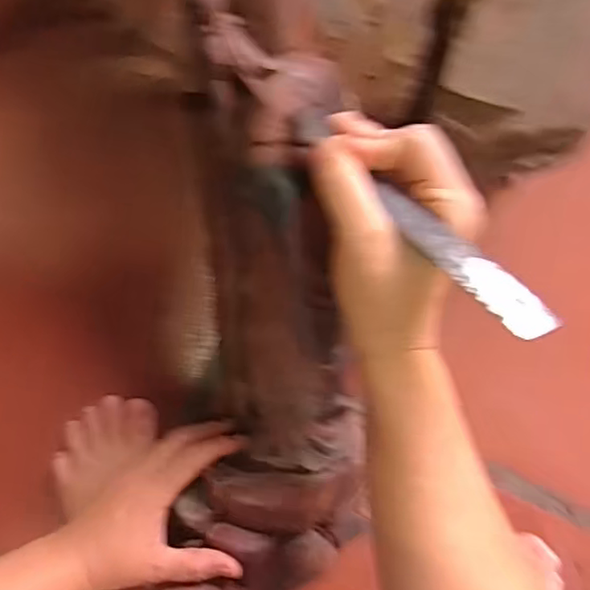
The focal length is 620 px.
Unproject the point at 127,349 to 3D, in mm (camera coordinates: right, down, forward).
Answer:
(-141, 46, 494)

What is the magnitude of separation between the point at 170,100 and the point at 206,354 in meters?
0.20

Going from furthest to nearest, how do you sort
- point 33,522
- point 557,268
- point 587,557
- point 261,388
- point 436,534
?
point 557,268 → point 587,557 → point 33,522 → point 261,388 → point 436,534

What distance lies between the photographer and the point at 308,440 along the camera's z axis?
416 mm

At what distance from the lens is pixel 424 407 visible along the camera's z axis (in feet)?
1.07

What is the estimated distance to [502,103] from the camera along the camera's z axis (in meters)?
0.44

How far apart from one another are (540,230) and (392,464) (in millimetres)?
380

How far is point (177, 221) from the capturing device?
0.49 metres

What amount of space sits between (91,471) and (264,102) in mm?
312

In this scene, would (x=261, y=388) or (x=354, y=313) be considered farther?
(x=261, y=388)

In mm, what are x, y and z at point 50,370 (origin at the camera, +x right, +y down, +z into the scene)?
(-208, 65, 490)

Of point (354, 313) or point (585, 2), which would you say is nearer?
point (354, 313)

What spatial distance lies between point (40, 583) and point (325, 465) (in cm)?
20.4

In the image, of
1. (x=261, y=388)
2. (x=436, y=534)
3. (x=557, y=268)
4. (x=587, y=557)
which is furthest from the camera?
(x=557, y=268)

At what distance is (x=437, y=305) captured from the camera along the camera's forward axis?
0.33 meters

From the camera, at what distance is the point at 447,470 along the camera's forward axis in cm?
32.2

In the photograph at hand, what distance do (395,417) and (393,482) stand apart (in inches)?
1.32

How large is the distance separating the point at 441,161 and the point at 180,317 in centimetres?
25.7

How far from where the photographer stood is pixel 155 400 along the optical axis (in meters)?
0.49

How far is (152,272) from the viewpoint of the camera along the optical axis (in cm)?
49.6

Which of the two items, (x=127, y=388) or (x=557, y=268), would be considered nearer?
(x=127, y=388)

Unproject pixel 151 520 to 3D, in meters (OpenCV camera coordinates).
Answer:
(-0.100, 0.155, 0.403)

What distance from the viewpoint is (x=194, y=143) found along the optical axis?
479 mm
